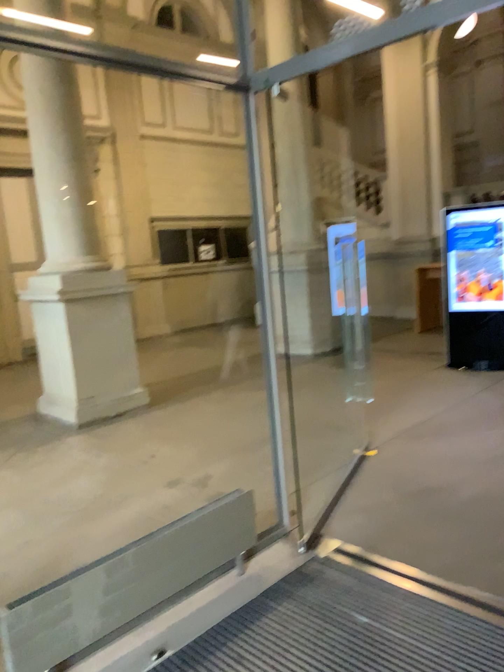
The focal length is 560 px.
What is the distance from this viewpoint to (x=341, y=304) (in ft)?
13.0

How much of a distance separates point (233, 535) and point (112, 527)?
97cm

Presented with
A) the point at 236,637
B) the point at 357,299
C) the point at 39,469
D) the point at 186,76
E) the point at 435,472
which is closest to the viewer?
the point at 236,637

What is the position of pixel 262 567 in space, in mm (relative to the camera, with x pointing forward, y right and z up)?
(2703, 46, -1127)

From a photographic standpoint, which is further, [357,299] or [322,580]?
[357,299]

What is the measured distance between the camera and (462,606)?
2.30 m

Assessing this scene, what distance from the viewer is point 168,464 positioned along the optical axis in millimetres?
4156

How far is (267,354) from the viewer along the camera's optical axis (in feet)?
9.45

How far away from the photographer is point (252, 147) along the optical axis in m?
2.78

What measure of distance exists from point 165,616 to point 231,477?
58.2 inches

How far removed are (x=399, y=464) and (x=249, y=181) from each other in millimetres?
2177

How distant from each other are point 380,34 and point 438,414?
10.8 ft

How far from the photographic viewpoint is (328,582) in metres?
2.54

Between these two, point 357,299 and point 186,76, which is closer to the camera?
point 186,76

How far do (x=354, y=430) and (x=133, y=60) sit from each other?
3.24 metres

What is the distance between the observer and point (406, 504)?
3217mm

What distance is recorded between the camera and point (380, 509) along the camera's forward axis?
3186mm

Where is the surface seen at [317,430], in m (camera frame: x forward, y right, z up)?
(4.62, 0.53, -0.80)

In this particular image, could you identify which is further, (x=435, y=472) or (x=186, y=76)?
(x=435, y=472)

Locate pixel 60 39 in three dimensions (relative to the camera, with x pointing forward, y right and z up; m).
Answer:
(2.03, -0.70, 1.07)

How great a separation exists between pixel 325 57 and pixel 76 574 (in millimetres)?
2306

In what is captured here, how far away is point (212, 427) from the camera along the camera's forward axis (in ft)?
15.9

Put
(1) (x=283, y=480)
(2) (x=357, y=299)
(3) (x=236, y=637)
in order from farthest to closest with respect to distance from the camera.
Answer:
(2) (x=357, y=299), (1) (x=283, y=480), (3) (x=236, y=637)
